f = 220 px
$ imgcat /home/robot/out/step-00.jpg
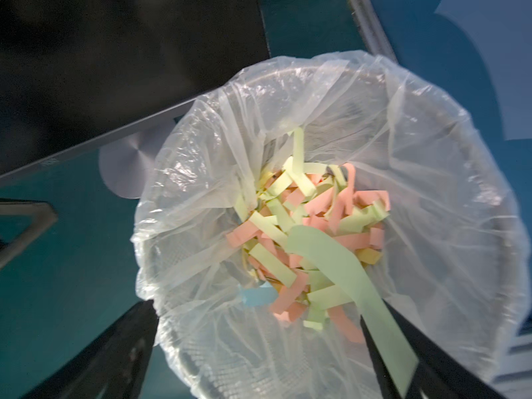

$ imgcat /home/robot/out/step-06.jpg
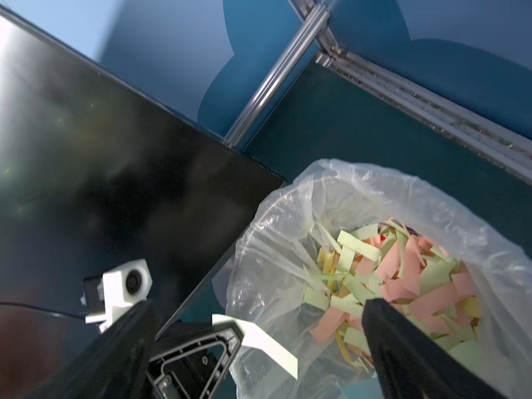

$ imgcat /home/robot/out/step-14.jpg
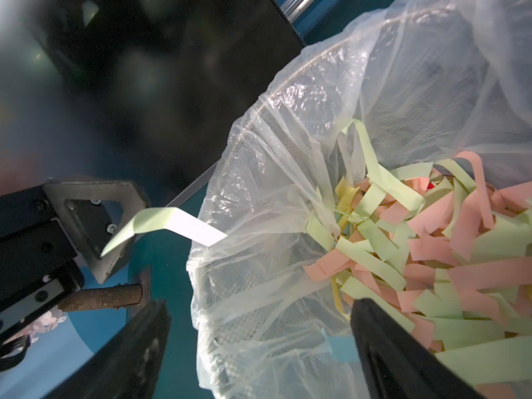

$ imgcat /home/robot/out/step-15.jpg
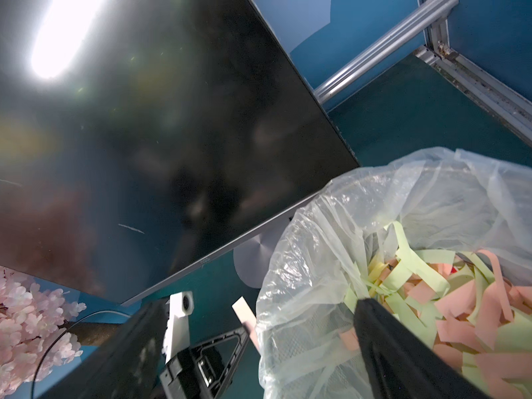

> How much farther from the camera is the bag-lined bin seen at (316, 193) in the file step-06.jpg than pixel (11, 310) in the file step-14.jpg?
10.5cm
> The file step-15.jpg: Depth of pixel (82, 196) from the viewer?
about 29.1cm
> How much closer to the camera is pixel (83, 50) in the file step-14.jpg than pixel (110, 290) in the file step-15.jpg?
32.7cm
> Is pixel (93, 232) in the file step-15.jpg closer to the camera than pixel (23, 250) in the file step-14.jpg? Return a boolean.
false
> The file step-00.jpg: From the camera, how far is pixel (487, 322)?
about 13.4cm
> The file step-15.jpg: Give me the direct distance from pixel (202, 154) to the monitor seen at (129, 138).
about 8.0cm
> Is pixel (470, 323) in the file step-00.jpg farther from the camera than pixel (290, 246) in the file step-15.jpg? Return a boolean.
false
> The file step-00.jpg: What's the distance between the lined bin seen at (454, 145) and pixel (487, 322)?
about 9.9cm
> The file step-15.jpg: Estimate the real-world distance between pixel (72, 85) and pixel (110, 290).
about 46.3cm
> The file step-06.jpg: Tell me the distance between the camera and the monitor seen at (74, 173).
about 20.8cm
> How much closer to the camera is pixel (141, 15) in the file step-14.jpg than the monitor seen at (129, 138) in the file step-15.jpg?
7.1cm
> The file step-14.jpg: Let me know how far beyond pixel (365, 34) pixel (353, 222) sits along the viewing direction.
about 16.5cm
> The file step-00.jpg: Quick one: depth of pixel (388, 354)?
about 8.4cm
